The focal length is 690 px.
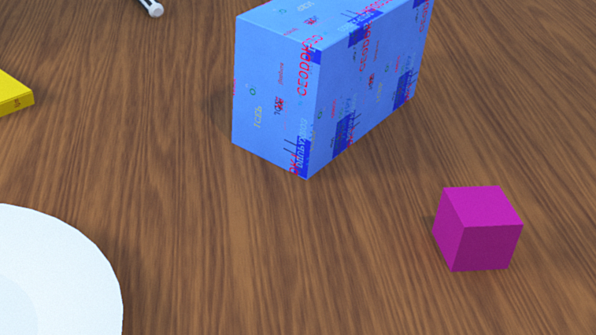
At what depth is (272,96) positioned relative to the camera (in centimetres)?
45.8

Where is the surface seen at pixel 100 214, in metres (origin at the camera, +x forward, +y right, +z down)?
(0.429, -0.123, 0.029)

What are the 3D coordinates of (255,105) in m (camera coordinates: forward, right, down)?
(0.471, -0.029, -0.042)

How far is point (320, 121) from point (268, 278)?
11.5 centimetres

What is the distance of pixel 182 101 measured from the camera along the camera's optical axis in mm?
544

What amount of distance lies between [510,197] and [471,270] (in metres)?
0.086

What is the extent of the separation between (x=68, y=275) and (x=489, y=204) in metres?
0.243

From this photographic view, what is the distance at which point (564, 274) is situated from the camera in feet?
1.385

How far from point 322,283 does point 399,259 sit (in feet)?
0.174

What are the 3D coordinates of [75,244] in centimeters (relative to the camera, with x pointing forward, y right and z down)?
(38.6, -12.4, 4.3)

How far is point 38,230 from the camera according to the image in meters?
0.394

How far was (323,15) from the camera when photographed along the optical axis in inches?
17.98

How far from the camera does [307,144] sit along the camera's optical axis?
45.8 centimetres

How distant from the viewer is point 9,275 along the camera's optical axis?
37.5 centimetres

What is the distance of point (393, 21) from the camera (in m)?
0.485

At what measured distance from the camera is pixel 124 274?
39.0 centimetres
